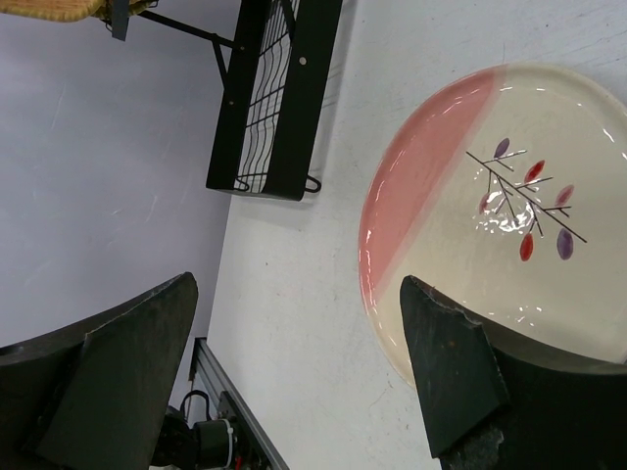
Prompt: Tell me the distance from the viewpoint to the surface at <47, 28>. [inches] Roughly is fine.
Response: 26

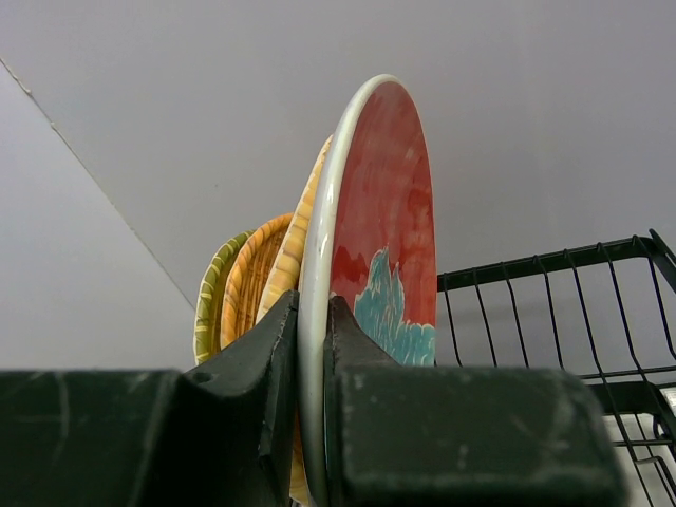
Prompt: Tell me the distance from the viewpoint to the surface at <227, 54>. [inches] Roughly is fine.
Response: 13

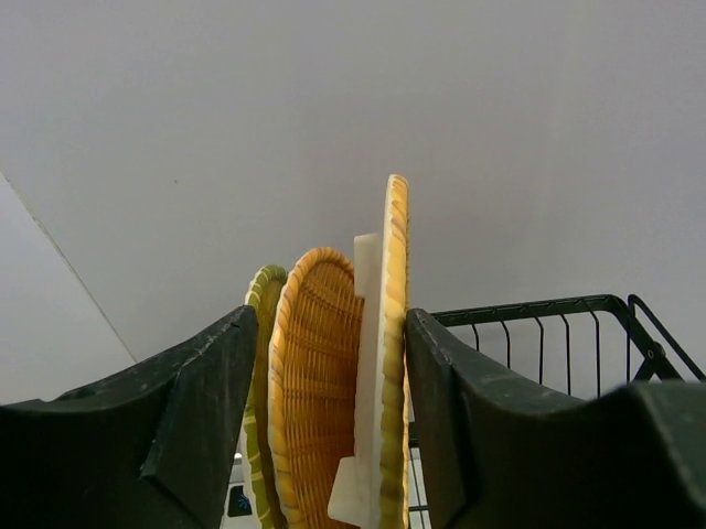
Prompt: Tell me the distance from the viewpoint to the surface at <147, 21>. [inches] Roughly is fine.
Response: 10

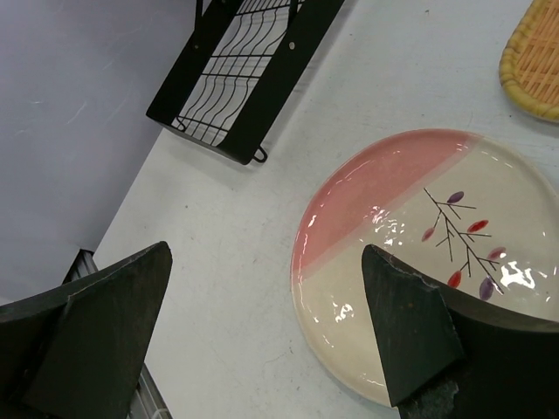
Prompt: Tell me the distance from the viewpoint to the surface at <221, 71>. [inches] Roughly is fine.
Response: 23

